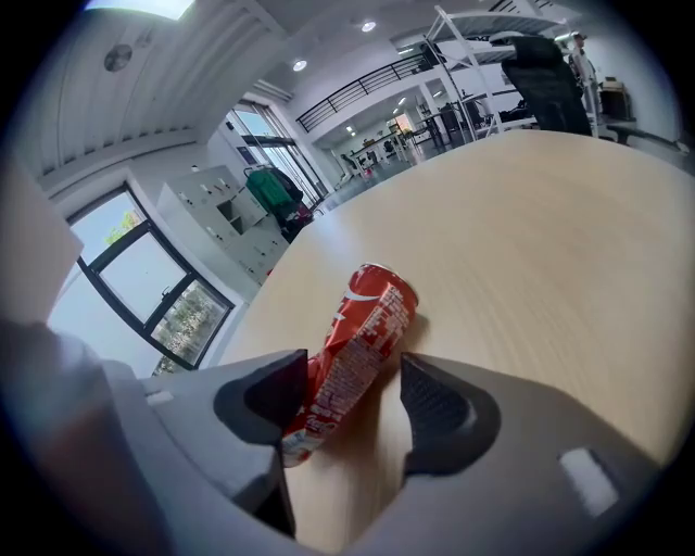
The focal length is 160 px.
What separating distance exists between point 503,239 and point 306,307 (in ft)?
0.827

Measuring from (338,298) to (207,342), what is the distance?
2.104 metres

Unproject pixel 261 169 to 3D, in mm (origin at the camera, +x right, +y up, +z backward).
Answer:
(-1422, 1603, -2048)

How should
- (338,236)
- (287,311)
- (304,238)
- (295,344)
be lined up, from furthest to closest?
(304,238), (338,236), (287,311), (295,344)

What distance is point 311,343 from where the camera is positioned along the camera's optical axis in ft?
0.564

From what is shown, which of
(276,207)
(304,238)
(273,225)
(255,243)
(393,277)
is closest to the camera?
(393,277)

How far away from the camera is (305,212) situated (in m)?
3.015

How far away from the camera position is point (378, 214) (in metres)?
0.336

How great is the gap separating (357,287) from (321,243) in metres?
0.311

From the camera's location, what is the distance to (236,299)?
1717mm

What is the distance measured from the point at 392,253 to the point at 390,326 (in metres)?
0.133

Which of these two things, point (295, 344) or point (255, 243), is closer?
point (295, 344)

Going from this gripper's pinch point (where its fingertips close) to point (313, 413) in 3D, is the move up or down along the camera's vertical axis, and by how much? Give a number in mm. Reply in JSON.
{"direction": "down", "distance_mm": 27}

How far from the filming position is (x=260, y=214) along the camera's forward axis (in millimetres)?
1577

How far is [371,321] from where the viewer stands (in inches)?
3.72

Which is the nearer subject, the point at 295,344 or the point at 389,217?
the point at 295,344

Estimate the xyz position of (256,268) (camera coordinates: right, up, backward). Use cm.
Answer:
(-99.8, 6.1, -152.8)

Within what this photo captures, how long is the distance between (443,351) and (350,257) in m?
0.196

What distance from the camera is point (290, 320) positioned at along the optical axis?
0.225m

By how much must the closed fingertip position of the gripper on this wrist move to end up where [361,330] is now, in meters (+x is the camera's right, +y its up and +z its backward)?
(0.011, 0.020, 0.014)

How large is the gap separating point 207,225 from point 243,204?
470 millimetres

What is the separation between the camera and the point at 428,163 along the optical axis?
0.445 meters

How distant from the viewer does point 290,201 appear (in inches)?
94.56

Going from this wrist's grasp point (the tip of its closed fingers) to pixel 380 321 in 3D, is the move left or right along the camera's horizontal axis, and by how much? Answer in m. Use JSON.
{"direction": "right", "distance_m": 0.023}

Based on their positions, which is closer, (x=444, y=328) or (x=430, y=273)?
(x=444, y=328)

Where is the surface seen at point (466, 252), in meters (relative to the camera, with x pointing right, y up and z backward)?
(0.114, 0.023, -0.146)

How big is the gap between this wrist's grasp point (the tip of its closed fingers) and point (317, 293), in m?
0.143
